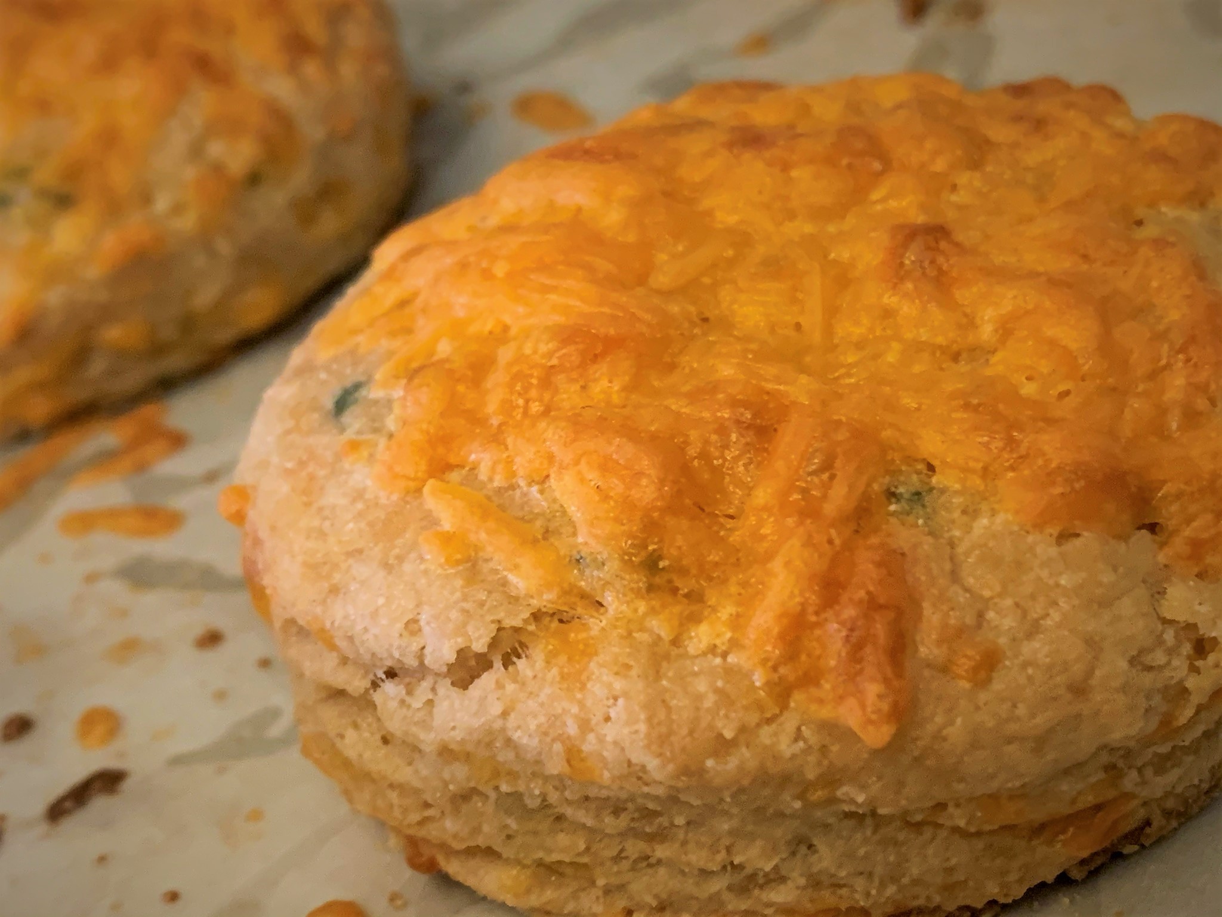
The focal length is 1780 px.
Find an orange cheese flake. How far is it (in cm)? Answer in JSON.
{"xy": [506, 543], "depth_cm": 12.4}
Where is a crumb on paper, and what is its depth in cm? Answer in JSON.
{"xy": [122, 521], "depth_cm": 17.3}
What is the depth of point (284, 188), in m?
0.184
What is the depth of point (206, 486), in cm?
17.7
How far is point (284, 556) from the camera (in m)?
0.133
